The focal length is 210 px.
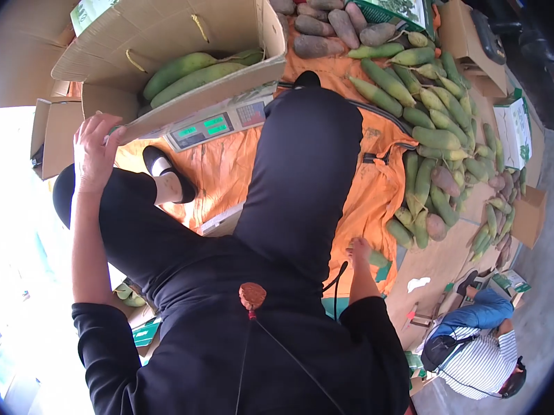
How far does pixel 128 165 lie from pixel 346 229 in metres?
0.80

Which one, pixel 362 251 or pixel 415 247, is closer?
pixel 362 251

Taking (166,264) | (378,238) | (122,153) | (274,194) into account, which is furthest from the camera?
(378,238)

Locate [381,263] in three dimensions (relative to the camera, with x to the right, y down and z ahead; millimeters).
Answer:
(411, 217, 741)

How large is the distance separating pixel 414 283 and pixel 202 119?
1.13m

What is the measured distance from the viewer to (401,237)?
2.385 feet

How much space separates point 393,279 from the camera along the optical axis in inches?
31.10

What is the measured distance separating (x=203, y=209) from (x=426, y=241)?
0.82m

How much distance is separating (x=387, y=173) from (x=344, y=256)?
0.35 m

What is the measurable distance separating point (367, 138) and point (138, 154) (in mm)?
781

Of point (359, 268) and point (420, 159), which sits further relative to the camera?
point (420, 159)

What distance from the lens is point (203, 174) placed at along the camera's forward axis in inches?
25.30

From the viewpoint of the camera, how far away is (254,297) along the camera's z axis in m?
0.25

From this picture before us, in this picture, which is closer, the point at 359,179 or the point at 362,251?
the point at 362,251

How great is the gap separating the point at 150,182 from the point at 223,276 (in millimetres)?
324

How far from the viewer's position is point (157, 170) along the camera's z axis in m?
0.57

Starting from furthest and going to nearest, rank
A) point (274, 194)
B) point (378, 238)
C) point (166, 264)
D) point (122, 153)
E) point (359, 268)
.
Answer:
1. point (378, 238)
2. point (122, 153)
3. point (359, 268)
4. point (166, 264)
5. point (274, 194)

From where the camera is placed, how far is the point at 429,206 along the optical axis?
1.985ft

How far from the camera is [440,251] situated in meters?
0.79

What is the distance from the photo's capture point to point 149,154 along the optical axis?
22.74 inches

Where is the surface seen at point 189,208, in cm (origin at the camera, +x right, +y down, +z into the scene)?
(-29.5, 0.4, 68.1)

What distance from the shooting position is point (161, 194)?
48.9 cm

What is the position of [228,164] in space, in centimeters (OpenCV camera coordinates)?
(-14.6, -13.3, 62.9)
